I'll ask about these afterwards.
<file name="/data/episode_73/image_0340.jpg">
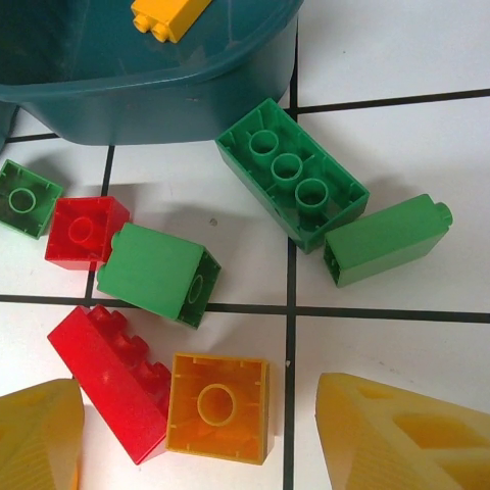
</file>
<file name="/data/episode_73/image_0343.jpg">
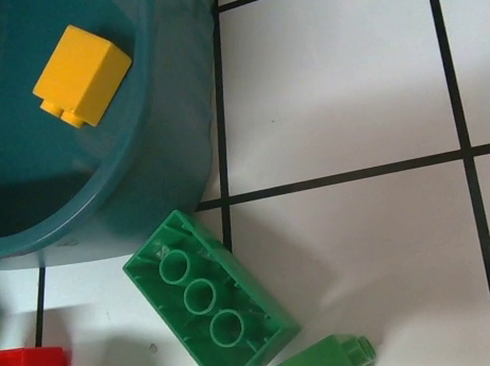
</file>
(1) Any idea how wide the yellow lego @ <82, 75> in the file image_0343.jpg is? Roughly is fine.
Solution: 0.03 m
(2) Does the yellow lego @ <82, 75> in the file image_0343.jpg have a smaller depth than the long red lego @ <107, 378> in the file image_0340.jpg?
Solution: no
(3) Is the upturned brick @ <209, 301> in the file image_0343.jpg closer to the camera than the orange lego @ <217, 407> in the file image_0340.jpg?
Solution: no
